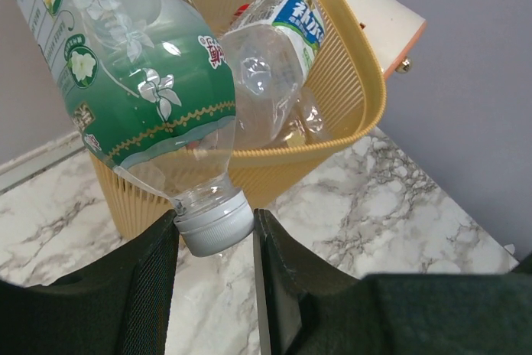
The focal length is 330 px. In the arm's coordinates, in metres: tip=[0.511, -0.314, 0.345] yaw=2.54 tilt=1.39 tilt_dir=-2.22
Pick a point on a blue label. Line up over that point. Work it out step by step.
Blue label: at (295, 17)
Spot straight below the gripper: (216, 216)
Gap right in the picture ≈ 0.058 m
Gap up in the picture ≈ 0.165 m
Picture right, in the arm's axes = (cos(yaw), sin(yaw)) = (cos(2.54), sin(2.54)) = (-0.824, 0.566)
Picture up, in the arm's axes = (-sin(yaw), cos(yaw)) = (-0.566, -0.824)
Move = gap right × picture right + gap up × picture up = 0.058 × (-0.824, 0.566) + 0.165 × (-0.566, -0.824) = (-0.141, -0.103) m
Target = tip + move = (0.511, -0.314) + (-0.141, -0.103) = (0.370, -0.417) m
Distance to move = √((-0.141)² + (-0.103)²) = 0.175 m
Lined up to begin with (within 0.02 m)? 0.175 ≥ 0.02, so no
